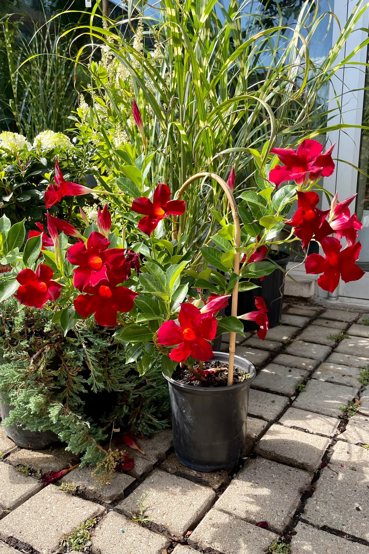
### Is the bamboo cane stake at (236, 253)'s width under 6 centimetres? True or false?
false

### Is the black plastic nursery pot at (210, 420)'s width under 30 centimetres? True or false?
true

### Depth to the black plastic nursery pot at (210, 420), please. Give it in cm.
It's 138.0 centimetres away.

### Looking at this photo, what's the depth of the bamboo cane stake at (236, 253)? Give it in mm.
About 1241 millimetres.

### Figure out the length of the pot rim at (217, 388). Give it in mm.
Somewhere around 182 millimetres.

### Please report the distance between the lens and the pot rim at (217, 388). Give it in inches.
Looks like 52.8 inches.

